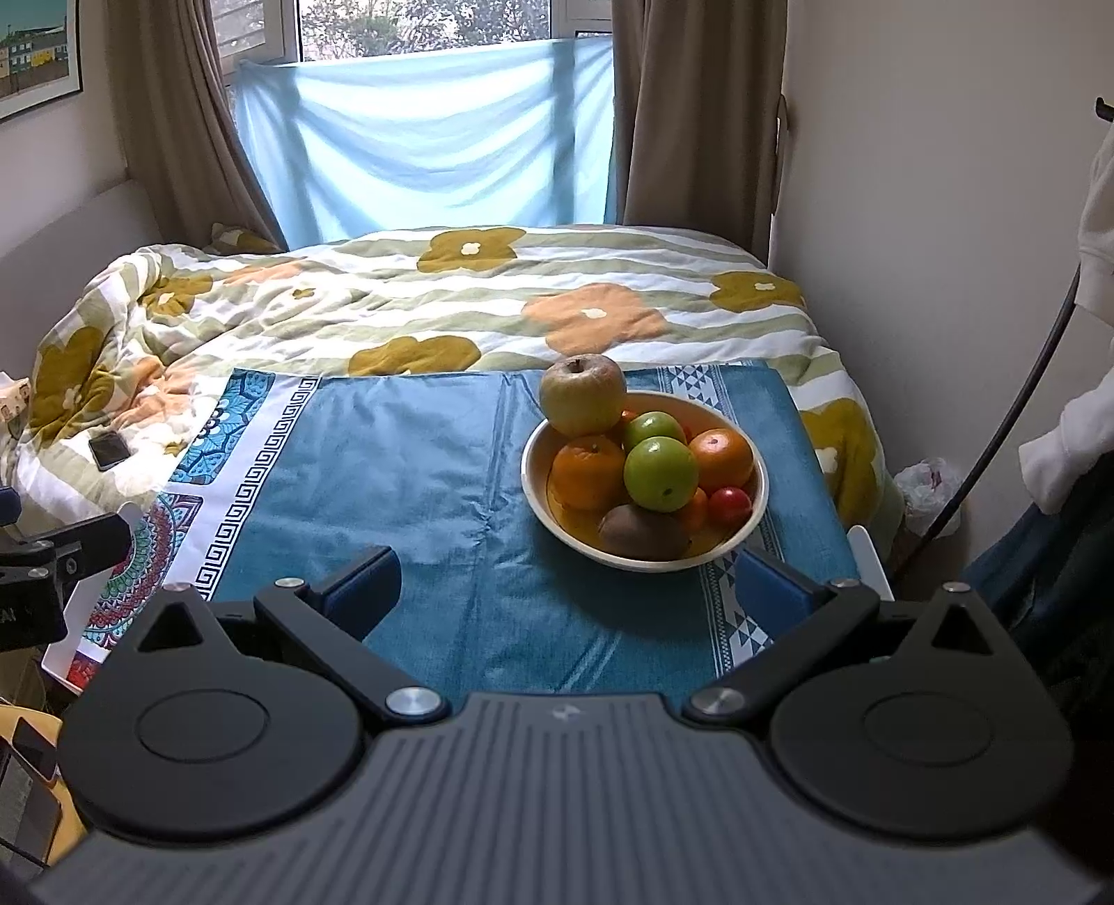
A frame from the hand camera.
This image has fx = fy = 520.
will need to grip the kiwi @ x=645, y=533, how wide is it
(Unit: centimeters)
3.5 centimeters
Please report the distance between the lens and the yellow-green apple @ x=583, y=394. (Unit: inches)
16.2 inches
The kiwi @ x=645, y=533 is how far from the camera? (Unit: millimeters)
359 millimeters
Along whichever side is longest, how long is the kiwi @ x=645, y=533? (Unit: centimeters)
6.5 centimeters
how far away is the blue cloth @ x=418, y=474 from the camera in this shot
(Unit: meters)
0.461 meters
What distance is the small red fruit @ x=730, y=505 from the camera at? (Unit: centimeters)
38.3 centimeters
